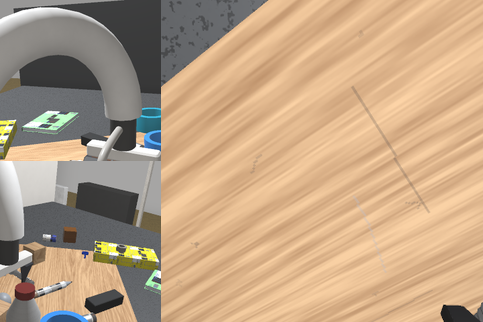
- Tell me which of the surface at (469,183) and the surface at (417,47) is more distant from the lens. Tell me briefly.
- The more distant is the surface at (469,183).
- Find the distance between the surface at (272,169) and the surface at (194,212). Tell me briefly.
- Best guess: 28 millimeters.
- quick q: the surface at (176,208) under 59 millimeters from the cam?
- No
